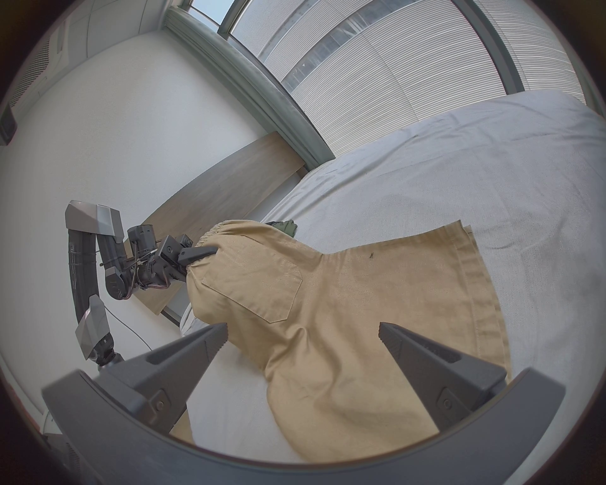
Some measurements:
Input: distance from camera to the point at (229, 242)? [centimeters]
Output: Estimated at 25.6 centimeters.
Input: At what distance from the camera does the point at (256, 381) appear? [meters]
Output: It's 0.197 meters away.
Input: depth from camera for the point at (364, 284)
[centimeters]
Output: Depth: 21.8 centimeters.
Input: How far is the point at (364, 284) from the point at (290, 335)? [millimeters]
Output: About 124 millimeters, straight-line.
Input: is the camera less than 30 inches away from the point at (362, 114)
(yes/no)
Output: no
